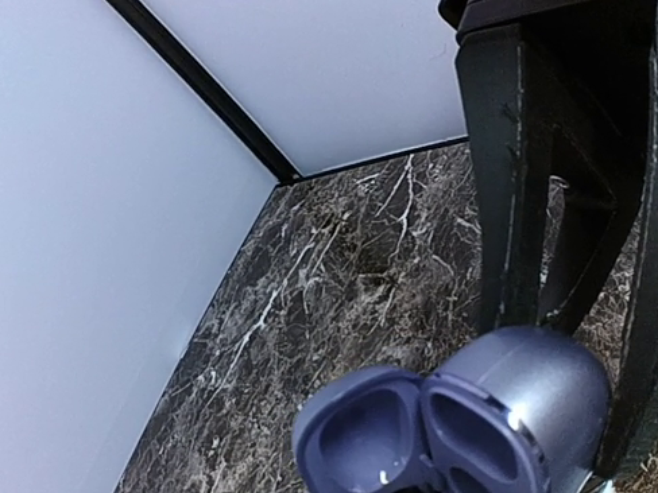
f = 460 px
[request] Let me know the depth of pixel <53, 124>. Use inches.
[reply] approximately 22.9 inches
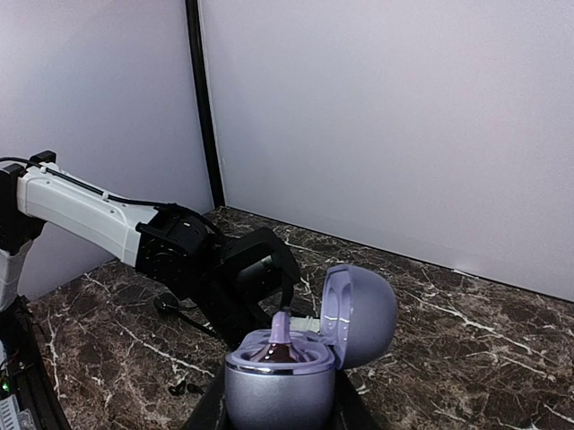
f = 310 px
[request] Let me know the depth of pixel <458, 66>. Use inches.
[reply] approximately 18.3 inches
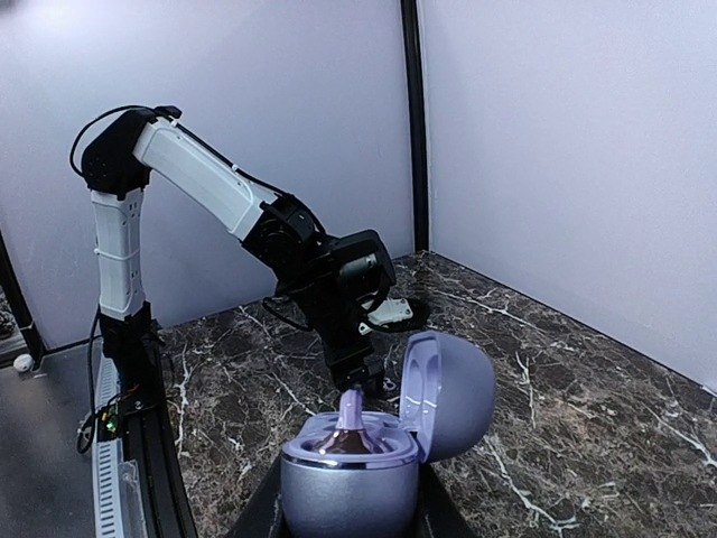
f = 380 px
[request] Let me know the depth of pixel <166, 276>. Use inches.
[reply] approximately 30.1 inches
